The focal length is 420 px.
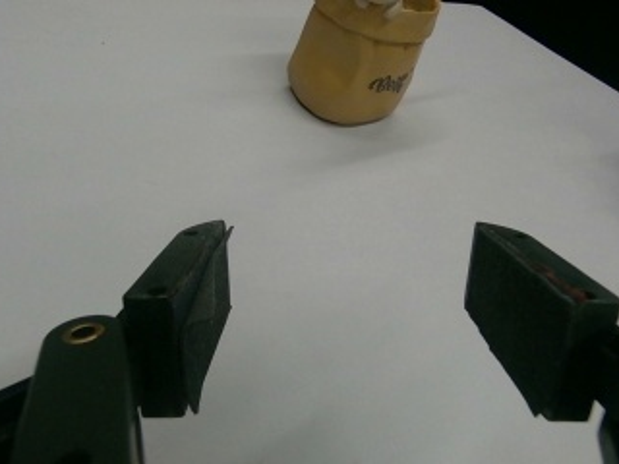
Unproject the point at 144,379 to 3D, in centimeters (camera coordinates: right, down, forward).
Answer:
(-2.9, 2.6, 7.2)

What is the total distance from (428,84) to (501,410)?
0.950 feet

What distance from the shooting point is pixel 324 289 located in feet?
0.622

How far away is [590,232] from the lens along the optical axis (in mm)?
280

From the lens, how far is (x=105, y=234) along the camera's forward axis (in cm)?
17.7

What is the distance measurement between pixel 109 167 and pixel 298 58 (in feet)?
0.463

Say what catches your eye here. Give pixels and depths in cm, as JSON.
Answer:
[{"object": "cup", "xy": [360, 62], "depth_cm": 25.1}]

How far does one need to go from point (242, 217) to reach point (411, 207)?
10.1cm

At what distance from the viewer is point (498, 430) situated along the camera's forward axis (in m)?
0.166

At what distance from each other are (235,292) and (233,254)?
2.1cm

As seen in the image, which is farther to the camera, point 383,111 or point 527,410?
point 383,111

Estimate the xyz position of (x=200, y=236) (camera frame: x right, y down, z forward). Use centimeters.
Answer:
(-2.4, 0.1, 9.2)

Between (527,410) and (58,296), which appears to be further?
(527,410)

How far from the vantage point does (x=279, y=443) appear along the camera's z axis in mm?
140

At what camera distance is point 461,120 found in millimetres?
342

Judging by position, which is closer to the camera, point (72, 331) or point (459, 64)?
point (72, 331)

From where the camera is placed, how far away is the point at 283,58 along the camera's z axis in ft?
1.093

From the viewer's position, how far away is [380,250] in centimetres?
21.6
